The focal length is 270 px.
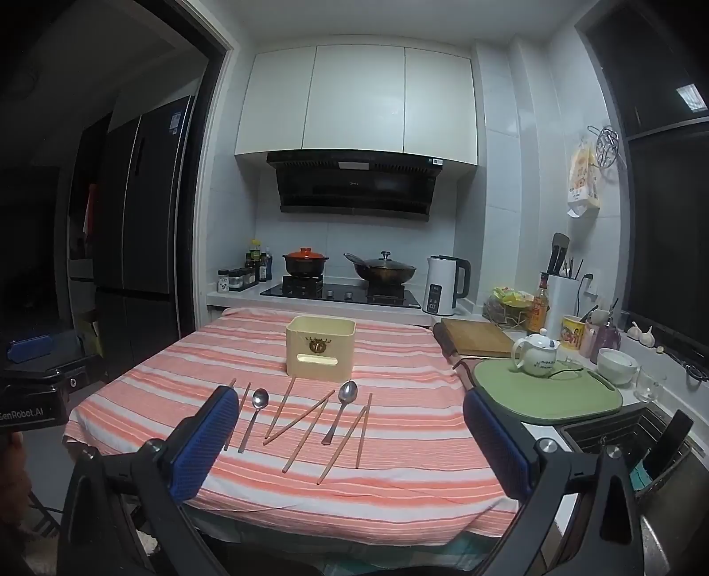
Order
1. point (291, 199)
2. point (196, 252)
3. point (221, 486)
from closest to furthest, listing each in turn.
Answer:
point (221, 486), point (196, 252), point (291, 199)

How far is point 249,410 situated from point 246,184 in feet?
4.517

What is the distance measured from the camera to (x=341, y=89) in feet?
3.568

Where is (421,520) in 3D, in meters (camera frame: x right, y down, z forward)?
(0.094, 0.281, 0.267)

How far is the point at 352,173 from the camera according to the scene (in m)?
1.360

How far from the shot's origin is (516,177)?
1004 millimetres

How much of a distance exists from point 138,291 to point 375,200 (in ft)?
4.688

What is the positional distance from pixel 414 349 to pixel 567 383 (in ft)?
1.634

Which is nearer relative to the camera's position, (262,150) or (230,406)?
(230,406)

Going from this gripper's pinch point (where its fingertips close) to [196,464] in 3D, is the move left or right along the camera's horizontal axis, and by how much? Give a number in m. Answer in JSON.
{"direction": "left", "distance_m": 0.053}

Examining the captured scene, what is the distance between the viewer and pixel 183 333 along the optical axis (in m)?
1.166

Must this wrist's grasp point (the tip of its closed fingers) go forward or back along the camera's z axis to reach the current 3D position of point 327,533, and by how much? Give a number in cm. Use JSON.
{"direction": "forward", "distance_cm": 13.4}

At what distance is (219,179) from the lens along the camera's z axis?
3.701ft

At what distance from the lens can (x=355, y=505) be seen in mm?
295

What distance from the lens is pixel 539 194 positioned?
0.874 meters

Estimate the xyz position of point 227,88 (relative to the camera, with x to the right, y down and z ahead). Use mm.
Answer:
(-610, -1088, 928)

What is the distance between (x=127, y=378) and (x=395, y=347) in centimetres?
80.6

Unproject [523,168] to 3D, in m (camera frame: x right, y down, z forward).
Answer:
(0.817, -0.646, 0.964)

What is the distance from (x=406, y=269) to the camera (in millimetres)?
1289

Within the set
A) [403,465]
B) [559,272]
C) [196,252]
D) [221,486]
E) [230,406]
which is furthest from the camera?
[196,252]

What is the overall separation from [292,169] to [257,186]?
1.189 feet

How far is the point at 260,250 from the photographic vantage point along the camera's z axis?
1.665 meters

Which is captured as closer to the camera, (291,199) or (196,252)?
(196,252)

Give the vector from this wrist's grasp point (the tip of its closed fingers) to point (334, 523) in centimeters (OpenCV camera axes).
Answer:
(-2.0, 24.0, 13.7)

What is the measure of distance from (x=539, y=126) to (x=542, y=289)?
747mm

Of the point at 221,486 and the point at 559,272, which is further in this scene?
the point at 559,272

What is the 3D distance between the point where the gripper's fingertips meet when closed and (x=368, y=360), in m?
0.657
